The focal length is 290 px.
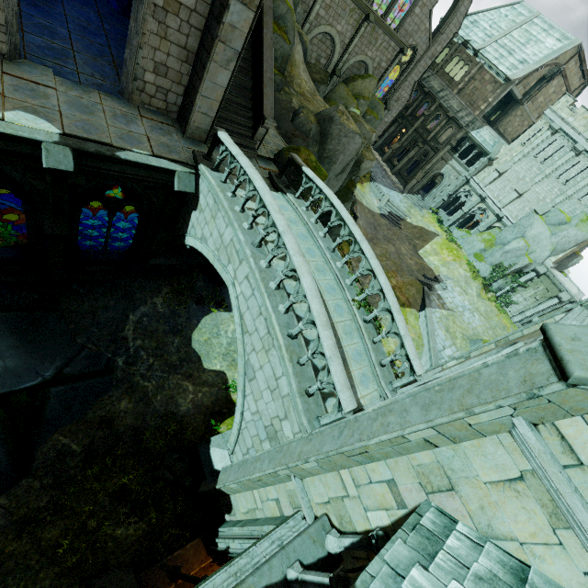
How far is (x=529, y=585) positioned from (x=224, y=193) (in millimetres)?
9494

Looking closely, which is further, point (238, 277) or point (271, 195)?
point (238, 277)

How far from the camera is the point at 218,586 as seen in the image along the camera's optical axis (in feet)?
16.2

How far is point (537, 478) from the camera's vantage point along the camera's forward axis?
3340 mm

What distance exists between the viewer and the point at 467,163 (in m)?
41.0

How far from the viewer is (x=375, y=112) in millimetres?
30328

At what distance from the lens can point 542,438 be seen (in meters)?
3.27

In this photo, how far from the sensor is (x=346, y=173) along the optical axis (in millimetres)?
17766

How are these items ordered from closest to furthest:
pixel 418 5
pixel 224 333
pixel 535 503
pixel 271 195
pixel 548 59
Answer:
pixel 535 503
pixel 271 195
pixel 224 333
pixel 418 5
pixel 548 59

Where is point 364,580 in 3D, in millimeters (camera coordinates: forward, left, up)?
(3207, -767, -3122)

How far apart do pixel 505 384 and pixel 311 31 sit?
30.3 meters

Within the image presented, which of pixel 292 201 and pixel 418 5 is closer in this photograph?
pixel 292 201

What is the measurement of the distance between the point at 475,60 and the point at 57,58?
43.0 m

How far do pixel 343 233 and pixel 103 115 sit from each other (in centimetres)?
799

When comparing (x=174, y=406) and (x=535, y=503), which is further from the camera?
(x=174, y=406)

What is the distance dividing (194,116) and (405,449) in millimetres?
11081

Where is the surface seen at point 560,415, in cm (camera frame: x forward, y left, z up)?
(312, -283, -129)

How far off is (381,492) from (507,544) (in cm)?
176

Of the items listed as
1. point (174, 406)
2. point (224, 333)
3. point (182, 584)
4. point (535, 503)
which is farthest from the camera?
point (224, 333)

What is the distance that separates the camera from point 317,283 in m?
9.12

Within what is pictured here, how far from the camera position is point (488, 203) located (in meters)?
35.9

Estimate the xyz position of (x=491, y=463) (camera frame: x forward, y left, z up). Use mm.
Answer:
(3676, -2464, -2119)

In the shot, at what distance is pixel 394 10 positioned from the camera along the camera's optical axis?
28141 mm
